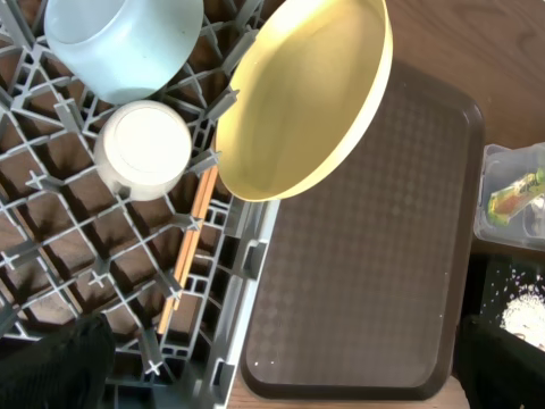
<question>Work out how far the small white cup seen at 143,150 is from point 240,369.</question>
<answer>Approximately 24.9cm</answer>
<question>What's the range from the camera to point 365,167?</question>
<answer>Approximately 44.5cm</answer>
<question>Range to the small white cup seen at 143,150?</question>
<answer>Approximately 24.8cm</answer>
